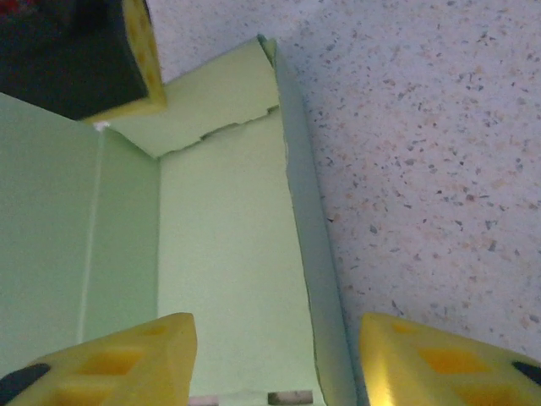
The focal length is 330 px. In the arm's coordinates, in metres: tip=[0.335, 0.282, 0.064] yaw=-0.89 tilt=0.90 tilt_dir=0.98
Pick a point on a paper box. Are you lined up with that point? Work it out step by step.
Paper box: at (317, 254)
Where the gripper would land if lowered vertically: (322, 333)
Error right in the image ≈ 0.006 m
Error up in the image ≈ 0.028 m
Image right, in the arm's axes = (cos(yaw), sin(yaw)) = (cos(-0.89), sin(-0.89)) = (0.629, -0.777)
Image up, in the arm's axes = (-sin(yaw), cos(yaw)) = (0.777, 0.629)
Move = error right × image right + error up × image up = 0.006 × (0.629, -0.777) + 0.028 × (0.777, 0.629) = (0.026, 0.013) m
Target = tip + move = (0.335, 0.282) + (0.026, 0.013) = (0.361, 0.295) m
Length of the move = √(0.026² + 0.013²) = 0.029 m
Lined up (within 0.02 m)? 0.029 ≥ 0.02, so no
